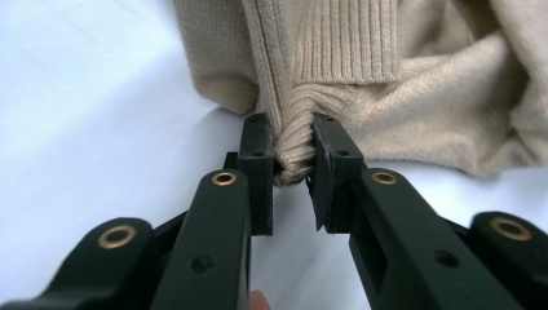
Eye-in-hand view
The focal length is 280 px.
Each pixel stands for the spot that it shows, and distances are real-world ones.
Pixel column 340, row 103 lies at a distance from pixel column 455, row 82 of about 5 centimetres.
Judging by eye, pixel column 12, row 91 is 14 centimetres from the camera.
Between pixel column 190, row 49 and pixel column 494, row 165, the one that comes first in depth is pixel column 190, row 49.
